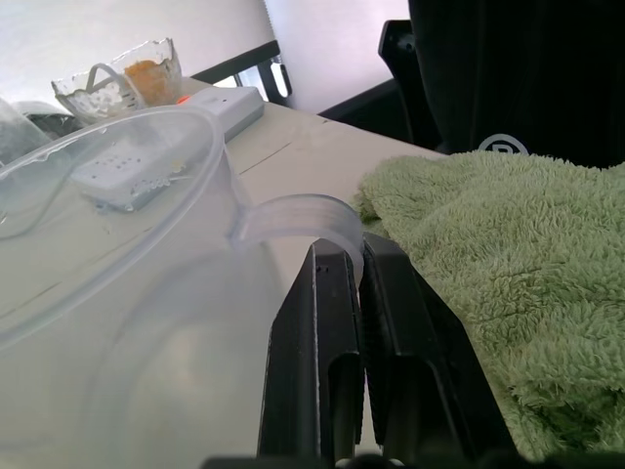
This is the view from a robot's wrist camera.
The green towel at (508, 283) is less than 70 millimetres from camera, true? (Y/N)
N
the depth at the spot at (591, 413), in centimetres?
9.7
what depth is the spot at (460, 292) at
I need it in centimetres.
12.8
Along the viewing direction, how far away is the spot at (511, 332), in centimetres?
11.2
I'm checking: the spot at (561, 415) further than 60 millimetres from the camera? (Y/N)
Y
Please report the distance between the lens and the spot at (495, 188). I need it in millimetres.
152
